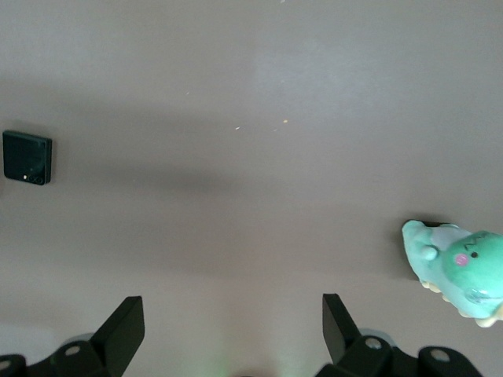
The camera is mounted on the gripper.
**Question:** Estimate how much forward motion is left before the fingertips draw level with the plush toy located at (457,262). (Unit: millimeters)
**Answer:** 252 millimetres.

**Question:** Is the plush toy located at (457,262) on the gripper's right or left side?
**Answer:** Right.

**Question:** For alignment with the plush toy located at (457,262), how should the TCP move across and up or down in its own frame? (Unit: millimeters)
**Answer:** Right: 301 millimetres, down: 74 millimetres.

